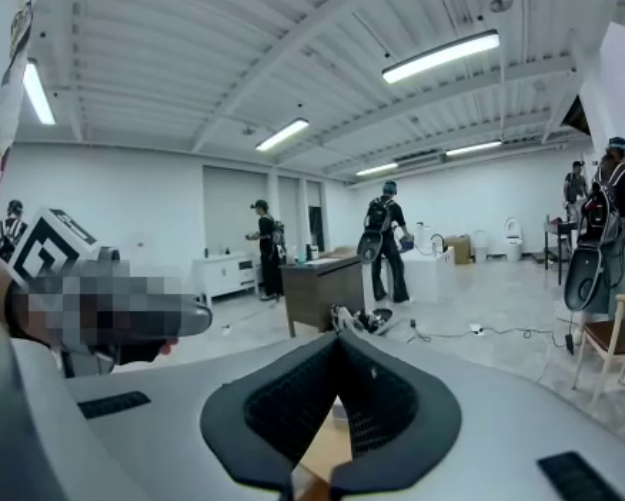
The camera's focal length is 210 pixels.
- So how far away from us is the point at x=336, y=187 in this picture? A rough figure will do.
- About 217 in from the camera.
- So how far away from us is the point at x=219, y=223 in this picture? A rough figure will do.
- About 165 in from the camera.
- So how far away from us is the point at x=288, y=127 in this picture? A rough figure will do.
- About 108 in from the camera.
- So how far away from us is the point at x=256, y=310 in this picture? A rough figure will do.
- About 125 in from the camera.
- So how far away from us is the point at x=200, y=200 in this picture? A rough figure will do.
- About 152 in from the camera.
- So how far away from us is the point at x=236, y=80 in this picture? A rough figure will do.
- About 81 in from the camera.
